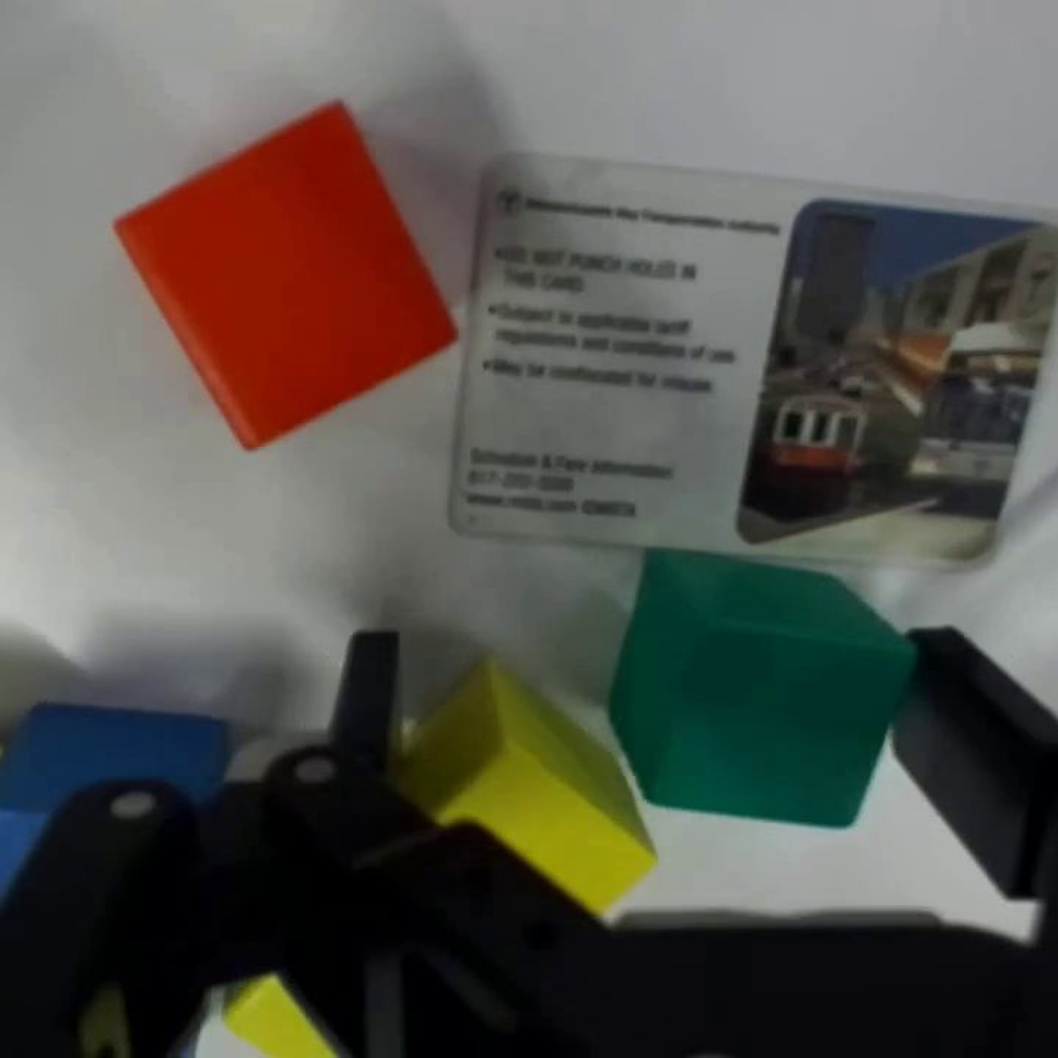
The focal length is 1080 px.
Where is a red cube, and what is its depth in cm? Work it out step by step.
Position in the image: (288, 279)
Edges: (225, 159), (353, 397)
Size in the image = sqrt((353 - 225)**2 + (397 - 159)**2) = 270 px
Actual size ~ 2.9 cm
Distance from the camera = focal length * actual size / size in the image = 1080 * 2.9 / 270 = 11.6 cm
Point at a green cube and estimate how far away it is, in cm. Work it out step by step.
Position in the image: (763, 691)
Edges: (616, 669), (894, 715)
Size in the image = sqrt((894 - 616)**2 + (715 - 669)**2) = 282 px
Actual size ~ 4.0 cm
Distance from the camera = focal length * actual size / size in the image = 1080 * 4.0 / 282 = 15.3 cm
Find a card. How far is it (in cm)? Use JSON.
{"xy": [756, 360], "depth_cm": 15.4}
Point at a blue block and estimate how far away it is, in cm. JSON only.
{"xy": [94, 750], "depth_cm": 15.4}
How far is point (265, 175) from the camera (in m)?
0.12
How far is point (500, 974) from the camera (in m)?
0.08
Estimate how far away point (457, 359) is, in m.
0.15
